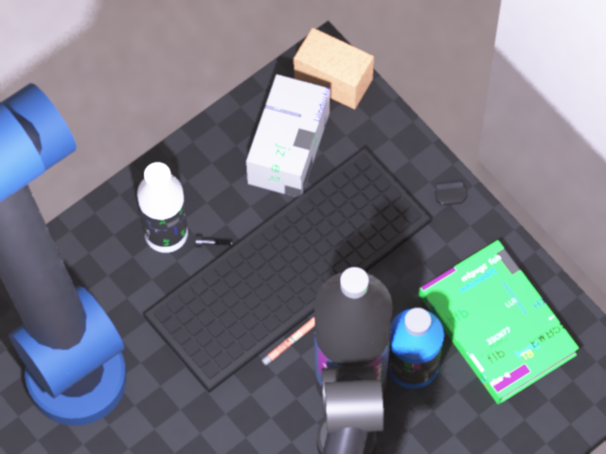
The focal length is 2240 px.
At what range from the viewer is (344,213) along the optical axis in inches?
110.63

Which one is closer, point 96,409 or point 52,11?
point 96,409

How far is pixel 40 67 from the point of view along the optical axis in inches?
154.86

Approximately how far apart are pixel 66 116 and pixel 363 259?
123.1 centimetres

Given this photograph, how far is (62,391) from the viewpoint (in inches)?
102.35

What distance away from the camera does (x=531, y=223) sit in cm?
380.7

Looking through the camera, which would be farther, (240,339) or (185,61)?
(185,61)

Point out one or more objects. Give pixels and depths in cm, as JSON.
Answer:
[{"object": "box", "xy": [334, 67], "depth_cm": 284.0}]

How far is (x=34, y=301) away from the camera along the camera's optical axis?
98.36 inches

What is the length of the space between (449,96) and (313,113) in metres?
1.127

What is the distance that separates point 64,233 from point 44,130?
1.126ft

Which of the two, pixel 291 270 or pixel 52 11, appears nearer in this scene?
pixel 291 270

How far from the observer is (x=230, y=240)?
2.802 m

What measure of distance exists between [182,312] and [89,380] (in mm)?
161

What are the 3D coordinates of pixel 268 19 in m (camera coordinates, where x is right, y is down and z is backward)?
(-0.061, -0.368, -3.970)

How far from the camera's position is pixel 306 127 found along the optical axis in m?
2.801

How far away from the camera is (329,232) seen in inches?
110.22

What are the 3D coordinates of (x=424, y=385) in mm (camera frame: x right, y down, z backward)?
(148, 193, -2732)
